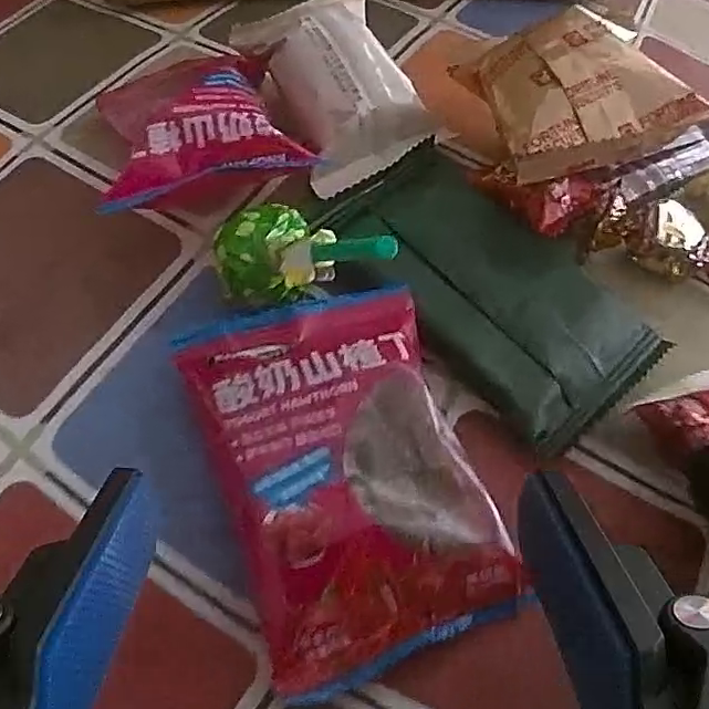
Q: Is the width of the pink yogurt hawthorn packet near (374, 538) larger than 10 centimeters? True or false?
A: False.
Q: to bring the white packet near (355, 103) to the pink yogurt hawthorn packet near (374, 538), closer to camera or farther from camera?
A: Closer.
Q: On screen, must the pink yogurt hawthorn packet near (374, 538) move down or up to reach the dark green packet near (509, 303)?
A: Up.
